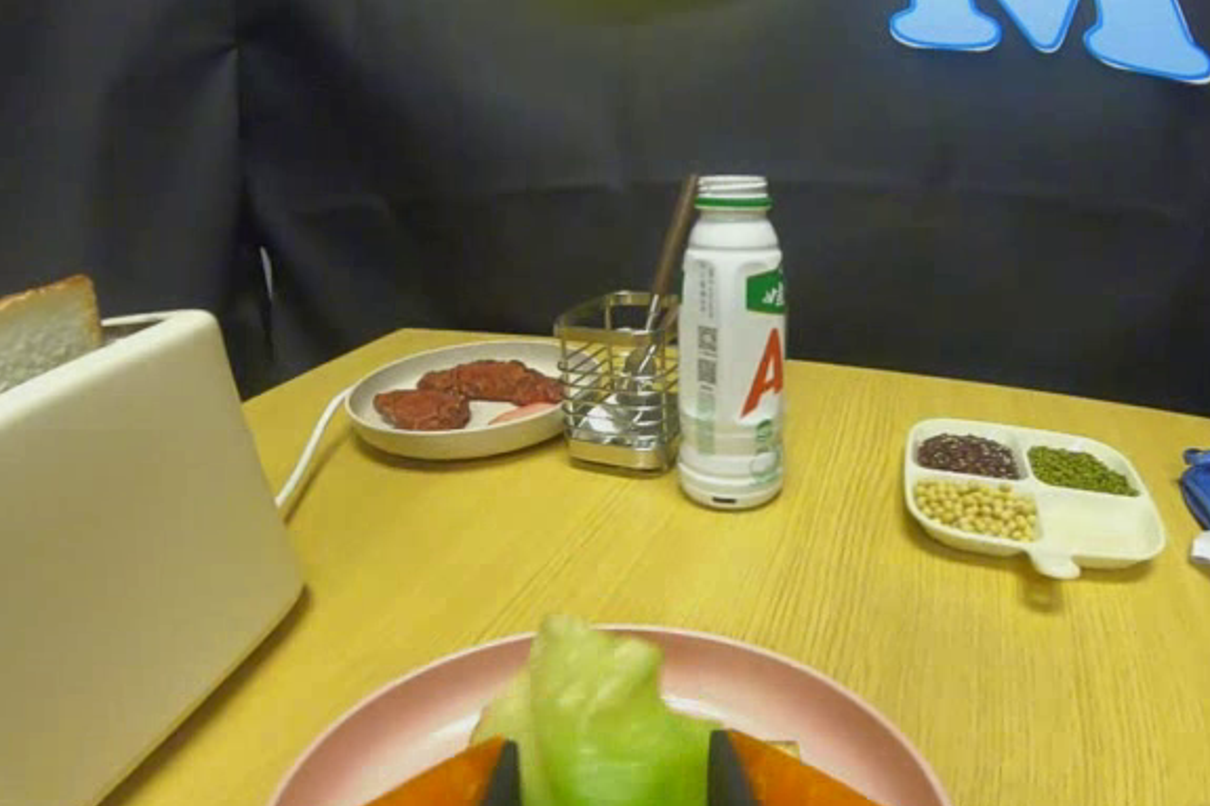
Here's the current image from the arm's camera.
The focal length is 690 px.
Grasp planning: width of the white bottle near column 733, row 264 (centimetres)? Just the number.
5.3

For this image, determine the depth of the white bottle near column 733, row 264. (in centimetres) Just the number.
32.6

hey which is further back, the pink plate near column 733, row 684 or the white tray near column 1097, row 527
white tray

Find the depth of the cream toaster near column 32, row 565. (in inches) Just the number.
6.7

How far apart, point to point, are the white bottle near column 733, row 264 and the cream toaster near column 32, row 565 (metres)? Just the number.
0.340

